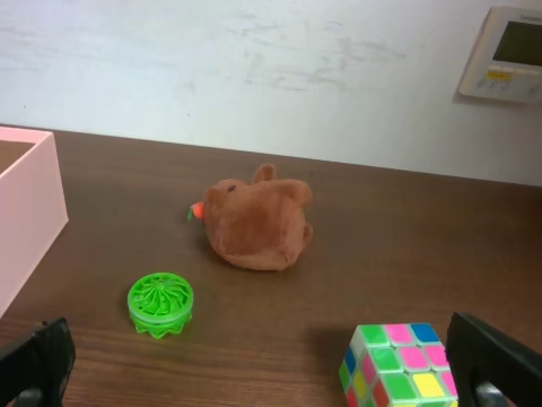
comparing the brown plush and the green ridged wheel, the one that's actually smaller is the green ridged wheel.
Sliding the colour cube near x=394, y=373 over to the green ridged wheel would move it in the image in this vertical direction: up.
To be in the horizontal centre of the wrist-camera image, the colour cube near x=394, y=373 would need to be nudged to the left.
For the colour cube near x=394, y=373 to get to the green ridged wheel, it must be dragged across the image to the left.
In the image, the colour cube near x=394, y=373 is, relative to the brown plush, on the right.
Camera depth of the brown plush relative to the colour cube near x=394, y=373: farther.
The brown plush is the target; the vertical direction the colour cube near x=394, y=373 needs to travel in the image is up.
